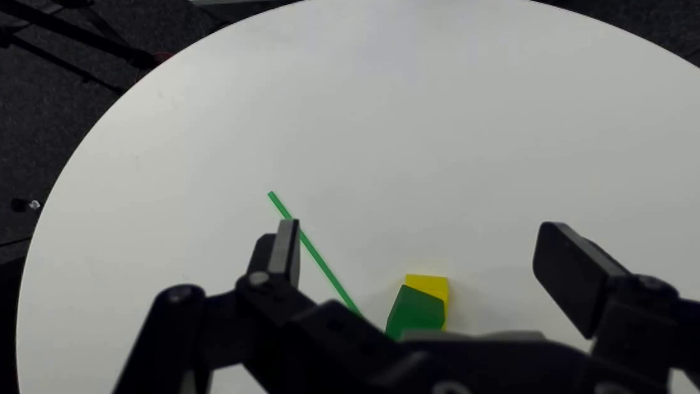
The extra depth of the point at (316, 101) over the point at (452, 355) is 444 mm.
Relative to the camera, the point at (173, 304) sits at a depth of 103 mm.
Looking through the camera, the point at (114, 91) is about 1462 mm away.
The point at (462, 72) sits 496 mm from the camera.
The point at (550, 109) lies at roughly 487 mm from the camera.
